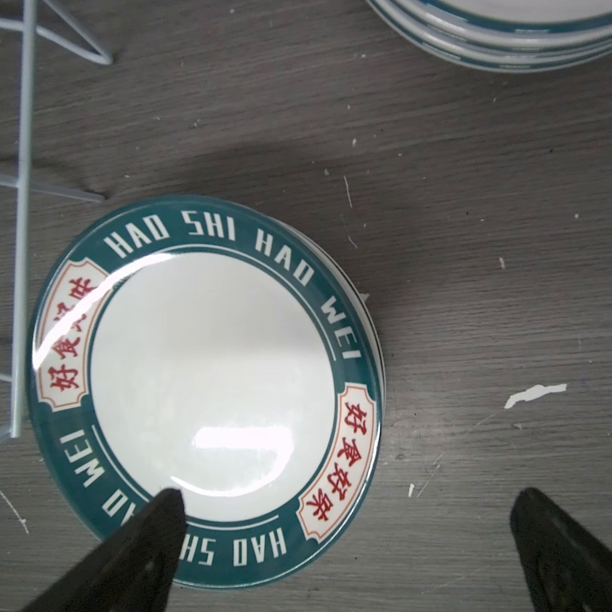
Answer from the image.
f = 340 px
Prompt: Work out how far the gripper fingertips are from the teal-rimmed plate at <205, 383>. Give it in millimeters. No need to be exact. Spell it out.
Response: One hundred thirteen millimetres

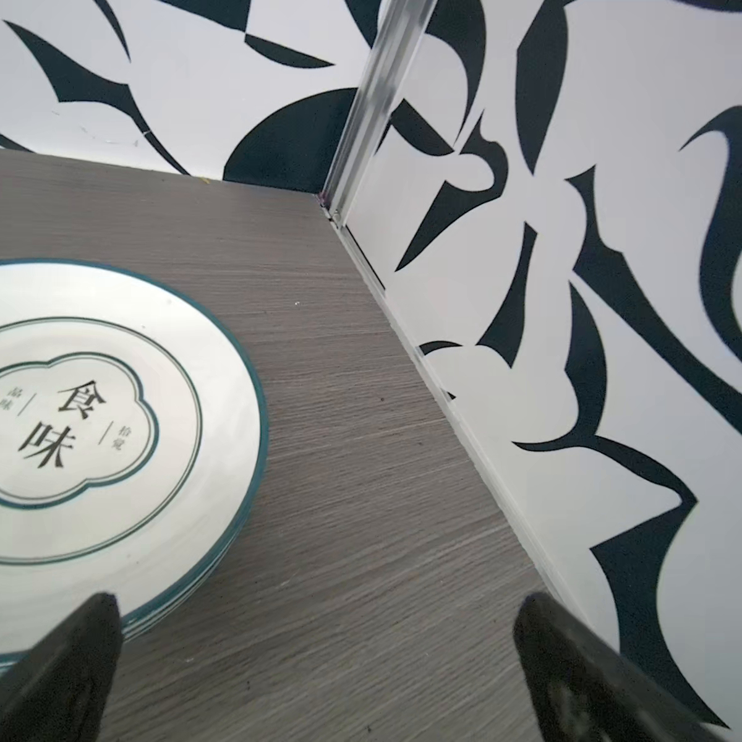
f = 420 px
Prompt: Work out how far the gripper fingertips are from the white teal-lined plate at <12, 431>. Give it in millimeters. No need to be exact. Spell it out.
Response: One hundred eighty-four millimetres

